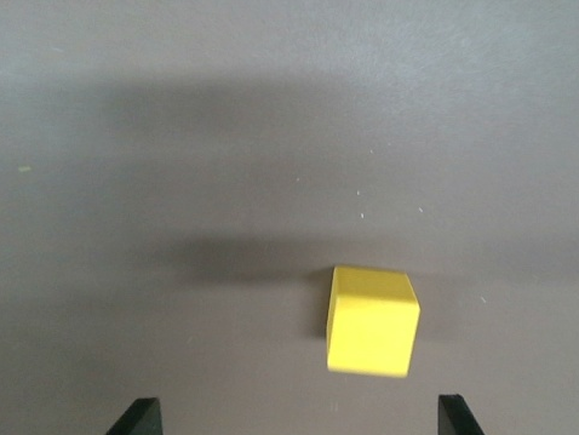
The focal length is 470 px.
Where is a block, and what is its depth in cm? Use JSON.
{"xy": [374, 308], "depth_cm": 26.7}
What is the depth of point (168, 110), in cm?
28.5
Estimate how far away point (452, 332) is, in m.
0.33
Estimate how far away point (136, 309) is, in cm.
32.2
